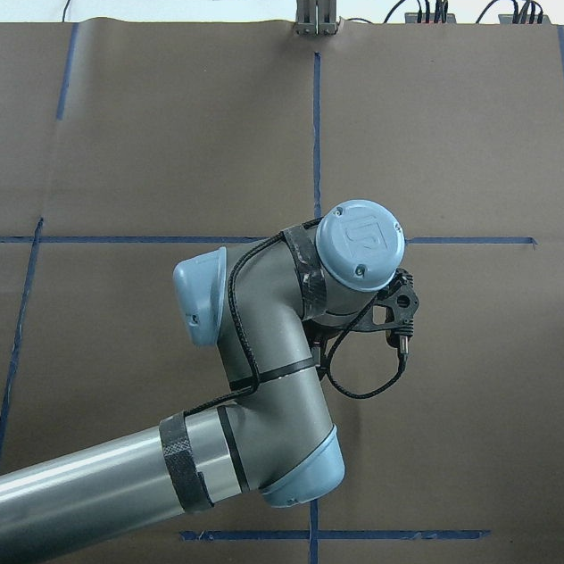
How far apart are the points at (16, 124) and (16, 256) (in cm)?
23.3
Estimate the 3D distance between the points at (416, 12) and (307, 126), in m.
0.37
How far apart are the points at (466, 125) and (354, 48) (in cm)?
22.8
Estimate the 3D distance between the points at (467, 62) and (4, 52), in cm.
75.7
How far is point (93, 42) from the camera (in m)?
1.02
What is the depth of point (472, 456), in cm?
79.1
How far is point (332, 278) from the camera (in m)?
0.53
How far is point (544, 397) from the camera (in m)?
0.82
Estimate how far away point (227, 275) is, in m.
0.50
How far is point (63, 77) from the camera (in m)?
0.99
